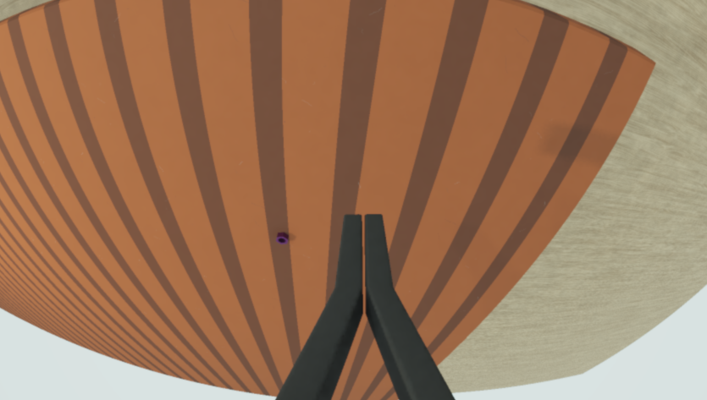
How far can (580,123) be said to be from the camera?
0.183m

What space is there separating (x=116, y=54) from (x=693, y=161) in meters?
2.220

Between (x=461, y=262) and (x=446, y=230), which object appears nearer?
(x=446, y=230)

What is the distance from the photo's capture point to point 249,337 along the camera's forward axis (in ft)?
1.478

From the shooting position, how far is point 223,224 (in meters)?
0.265

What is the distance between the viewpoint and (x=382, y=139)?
20.3 cm

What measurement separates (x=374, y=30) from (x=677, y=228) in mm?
2615

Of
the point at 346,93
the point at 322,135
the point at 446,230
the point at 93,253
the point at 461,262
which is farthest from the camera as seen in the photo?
the point at 93,253

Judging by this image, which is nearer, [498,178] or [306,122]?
[306,122]

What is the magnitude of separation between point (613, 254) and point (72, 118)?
2.443m

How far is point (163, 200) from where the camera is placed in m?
0.247

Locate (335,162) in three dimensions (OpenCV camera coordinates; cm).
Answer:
(-1.2, -2.5, 21.7)

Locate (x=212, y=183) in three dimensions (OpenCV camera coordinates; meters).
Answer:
(-0.106, -0.013, 0.232)

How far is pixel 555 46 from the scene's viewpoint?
0.493 feet

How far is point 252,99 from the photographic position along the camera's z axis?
18.4 cm

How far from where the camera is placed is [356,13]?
0.148m

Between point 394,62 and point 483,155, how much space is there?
8.9 cm
